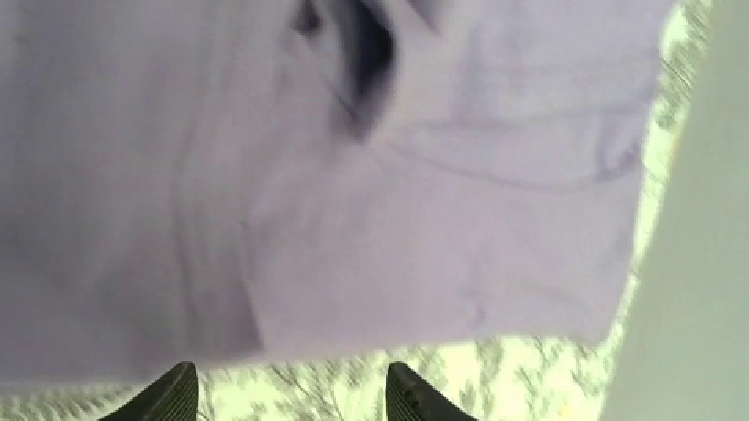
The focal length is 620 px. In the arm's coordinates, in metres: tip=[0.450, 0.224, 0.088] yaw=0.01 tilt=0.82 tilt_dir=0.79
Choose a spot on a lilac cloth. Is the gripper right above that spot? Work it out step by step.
Lilac cloth: at (104, 148)
Going straight down, the gripper lands at: (172, 305)
Offset right in the picture ≈ -0.017 m
Offset up in the picture ≈ 0.050 m
Picture right, in the arm's axes = (cos(yaw), sin(yaw)) = (cos(0.01), sin(0.01)) = (1.000, 0.010)
Picture up, in the arm's axes = (-sin(yaw), cos(yaw)) = (-0.010, 1.000)
Move = offset right × picture right + offset up × picture up = -0.017 × (1.000, 0.010) + 0.050 × (-0.010, 1.000) = (-0.018, 0.050) m
Target = tip + move = (0.450, 0.224) + (-0.018, 0.050) = (0.432, 0.274) m
Distance to move = √((-0.018)² + 0.050²) = 0.053 m
Lined up (within 0.02 m)? 0.053 ≥ 0.02, so no
